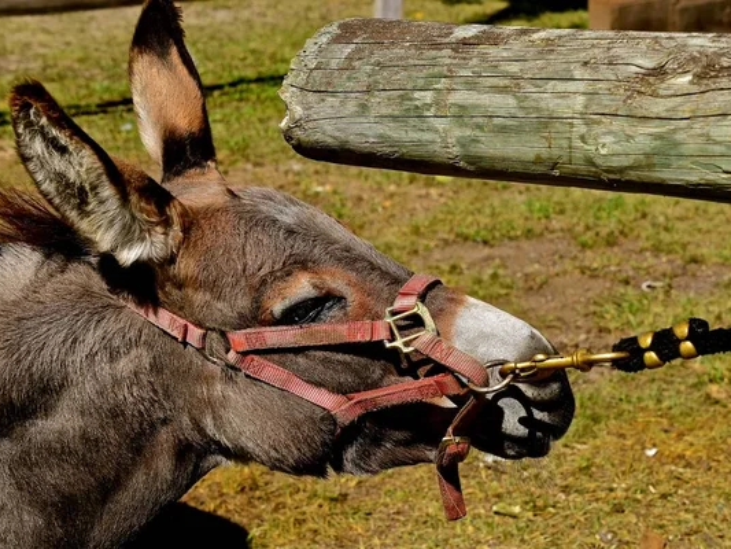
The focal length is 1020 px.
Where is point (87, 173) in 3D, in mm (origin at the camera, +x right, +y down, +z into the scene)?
(-653, -237, 2401)

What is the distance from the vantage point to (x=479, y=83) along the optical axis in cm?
273

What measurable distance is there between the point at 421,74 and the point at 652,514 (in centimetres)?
257

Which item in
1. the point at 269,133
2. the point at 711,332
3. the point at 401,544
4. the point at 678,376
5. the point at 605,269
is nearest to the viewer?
the point at 711,332

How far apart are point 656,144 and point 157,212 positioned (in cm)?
125

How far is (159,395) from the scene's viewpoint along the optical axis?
9.25 feet

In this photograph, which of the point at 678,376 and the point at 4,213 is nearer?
the point at 4,213

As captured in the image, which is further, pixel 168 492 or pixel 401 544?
pixel 401 544

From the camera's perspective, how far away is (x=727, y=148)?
2.32 m

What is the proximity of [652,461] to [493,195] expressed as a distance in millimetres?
3612

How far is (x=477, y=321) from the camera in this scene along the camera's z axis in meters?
2.77

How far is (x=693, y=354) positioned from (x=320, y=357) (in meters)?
0.98

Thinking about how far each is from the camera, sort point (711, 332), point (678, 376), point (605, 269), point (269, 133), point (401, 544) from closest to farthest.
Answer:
point (711, 332) < point (401, 544) < point (678, 376) < point (605, 269) < point (269, 133)

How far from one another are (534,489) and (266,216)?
2431 mm

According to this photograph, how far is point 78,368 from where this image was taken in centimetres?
278

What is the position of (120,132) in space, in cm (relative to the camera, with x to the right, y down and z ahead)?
(-228, -132, 952)

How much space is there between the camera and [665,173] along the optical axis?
2443 mm

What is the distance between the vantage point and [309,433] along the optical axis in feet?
9.31

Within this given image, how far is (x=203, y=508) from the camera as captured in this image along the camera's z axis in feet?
15.6

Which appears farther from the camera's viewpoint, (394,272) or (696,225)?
(696,225)

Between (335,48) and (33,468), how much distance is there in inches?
58.0

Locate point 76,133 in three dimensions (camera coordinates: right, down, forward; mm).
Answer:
(-661, -321, 2336)

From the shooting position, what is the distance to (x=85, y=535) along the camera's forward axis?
9.32 ft
